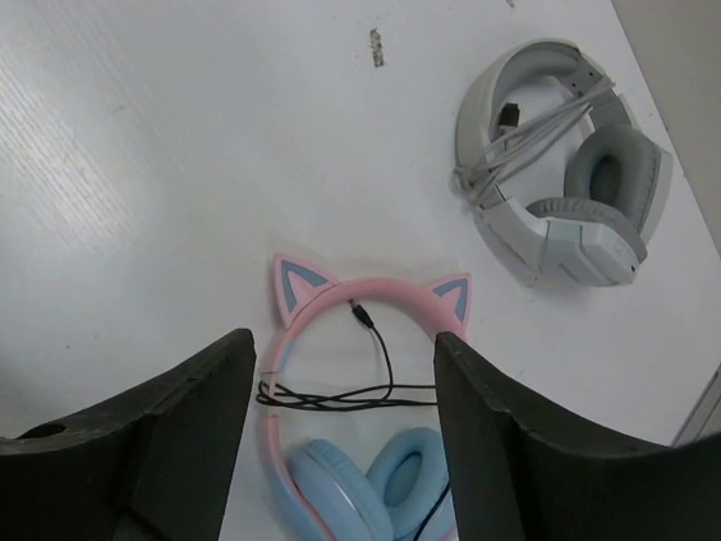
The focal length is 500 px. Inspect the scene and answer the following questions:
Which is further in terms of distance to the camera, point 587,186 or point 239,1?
point 587,186

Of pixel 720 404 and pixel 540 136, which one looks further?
pixel 720 404

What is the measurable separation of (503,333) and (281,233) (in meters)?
0.230

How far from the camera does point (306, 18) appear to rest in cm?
38.0

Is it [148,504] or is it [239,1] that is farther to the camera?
[239,1]

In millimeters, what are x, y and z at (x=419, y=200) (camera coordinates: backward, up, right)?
(-425, 59, 50)

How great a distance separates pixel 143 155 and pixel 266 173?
0.270 feet

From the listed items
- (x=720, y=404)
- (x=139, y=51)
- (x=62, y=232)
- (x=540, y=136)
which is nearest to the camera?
(x=62, y=232)

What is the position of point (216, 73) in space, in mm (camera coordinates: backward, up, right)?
(-348, 137, -100)

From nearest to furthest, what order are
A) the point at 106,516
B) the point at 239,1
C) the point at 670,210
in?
the point at 106,516 → the point at 239,1 → the point at 670,210

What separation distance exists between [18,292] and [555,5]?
53.3cm

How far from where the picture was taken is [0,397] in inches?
11.27

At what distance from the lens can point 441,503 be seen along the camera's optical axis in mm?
334

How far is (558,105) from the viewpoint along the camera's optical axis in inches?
19.06

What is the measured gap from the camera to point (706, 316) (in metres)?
0.626

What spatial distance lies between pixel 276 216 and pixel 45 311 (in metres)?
0.158

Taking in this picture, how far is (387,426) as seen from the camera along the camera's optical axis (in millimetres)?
402

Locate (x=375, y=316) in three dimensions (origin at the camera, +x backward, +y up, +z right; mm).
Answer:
(-398, -37, 12)

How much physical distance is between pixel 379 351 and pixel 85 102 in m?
0.266

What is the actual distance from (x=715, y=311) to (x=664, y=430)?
0.576 ft

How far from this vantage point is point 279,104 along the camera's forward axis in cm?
36.9

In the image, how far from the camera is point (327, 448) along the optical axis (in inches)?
13.10

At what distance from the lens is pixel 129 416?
0.082 meters
